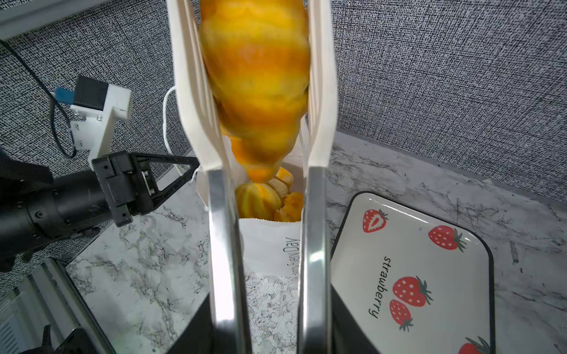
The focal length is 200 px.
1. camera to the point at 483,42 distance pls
Roughly 36.6 cm from the viewpoint.
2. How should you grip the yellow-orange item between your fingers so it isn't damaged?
Gently, without squeezing hard
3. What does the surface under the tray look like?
White and grey marble
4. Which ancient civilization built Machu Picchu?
The Inca
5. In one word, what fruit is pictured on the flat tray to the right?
Strawberries
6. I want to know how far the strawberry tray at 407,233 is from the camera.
It's roughly 42.9 cm from the lens.
